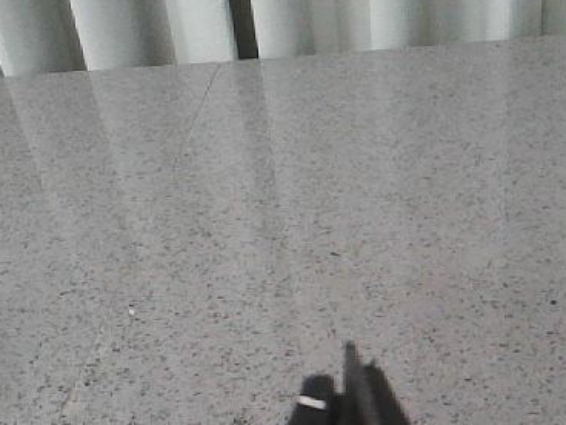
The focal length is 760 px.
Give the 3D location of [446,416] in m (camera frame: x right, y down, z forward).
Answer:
(0.070, 0.088, 0.321)

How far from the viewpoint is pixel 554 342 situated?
35.2cm

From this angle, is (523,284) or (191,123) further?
(191,123)

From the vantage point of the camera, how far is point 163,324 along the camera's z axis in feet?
1.32

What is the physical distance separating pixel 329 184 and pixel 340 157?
0.130 feet

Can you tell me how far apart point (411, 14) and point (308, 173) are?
0.28 metres

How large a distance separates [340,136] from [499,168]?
13.0 cm

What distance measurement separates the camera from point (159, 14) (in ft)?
2.56

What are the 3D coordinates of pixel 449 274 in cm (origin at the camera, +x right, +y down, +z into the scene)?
(9.2, 3.4, 41.0)

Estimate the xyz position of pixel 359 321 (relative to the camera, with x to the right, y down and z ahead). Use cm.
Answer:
(3.9, 5.5, 38.4)

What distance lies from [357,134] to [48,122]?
0.27m

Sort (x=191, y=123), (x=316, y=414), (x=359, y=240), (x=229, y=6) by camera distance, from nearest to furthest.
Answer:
(x=316, y=414)
(x=359, y=240)
(x=191, y=123)
(x=229, y=6)

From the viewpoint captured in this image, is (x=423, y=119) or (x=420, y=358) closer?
(x=420, y=358)

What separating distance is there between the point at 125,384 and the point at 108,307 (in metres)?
0.07

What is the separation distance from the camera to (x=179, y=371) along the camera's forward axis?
0.37 metres

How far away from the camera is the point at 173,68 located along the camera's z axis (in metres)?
0.76

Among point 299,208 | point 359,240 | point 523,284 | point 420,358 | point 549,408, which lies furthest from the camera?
point 299,208

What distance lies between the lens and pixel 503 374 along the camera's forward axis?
339mm

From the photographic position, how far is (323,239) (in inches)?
17.96

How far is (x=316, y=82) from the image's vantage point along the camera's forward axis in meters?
0.69

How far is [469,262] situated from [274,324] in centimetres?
11.6

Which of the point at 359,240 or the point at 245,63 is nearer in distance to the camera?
the point at 359,240

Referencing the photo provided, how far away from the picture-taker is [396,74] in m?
0.68
